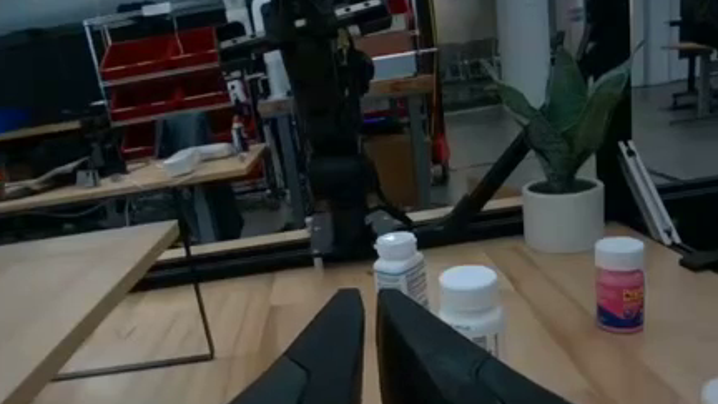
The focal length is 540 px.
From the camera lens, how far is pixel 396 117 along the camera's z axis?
282.3 centimetres

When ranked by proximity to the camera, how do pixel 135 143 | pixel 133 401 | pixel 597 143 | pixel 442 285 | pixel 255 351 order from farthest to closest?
pixel 135 143 > pixel 597 143 > pixel 255 351 > pixel 133 401 > pixel 442 285

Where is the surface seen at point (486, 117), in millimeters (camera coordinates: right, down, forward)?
(1080, -721, 4721)

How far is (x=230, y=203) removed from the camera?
8.641 feet

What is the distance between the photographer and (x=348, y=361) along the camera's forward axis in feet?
0.239

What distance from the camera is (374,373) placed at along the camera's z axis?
46.6 cm

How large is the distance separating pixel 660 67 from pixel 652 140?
86.0 centimetres

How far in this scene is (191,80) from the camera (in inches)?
176.08

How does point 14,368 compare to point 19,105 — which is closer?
point 14,368

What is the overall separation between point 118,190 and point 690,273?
1.990 m

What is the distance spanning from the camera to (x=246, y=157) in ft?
7.860

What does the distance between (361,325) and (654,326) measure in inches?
18.92

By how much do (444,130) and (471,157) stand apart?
12.16 inches

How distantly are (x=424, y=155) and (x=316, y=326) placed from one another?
2.687m

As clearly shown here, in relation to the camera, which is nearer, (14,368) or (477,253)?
(14,368)

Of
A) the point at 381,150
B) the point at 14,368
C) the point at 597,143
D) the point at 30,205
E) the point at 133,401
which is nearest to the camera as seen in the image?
the point at 14,368

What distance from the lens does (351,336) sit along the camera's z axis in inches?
3.21

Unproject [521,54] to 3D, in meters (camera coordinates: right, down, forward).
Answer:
(1.418, -1.298, 4.881)

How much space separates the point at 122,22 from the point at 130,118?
0.826 metres

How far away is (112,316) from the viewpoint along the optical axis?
2.159ft

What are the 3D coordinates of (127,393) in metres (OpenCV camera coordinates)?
(-0.215, 0.177, 0.478)

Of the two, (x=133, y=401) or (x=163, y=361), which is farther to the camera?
(x=163, y=361)

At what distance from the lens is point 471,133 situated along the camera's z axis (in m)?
4.596
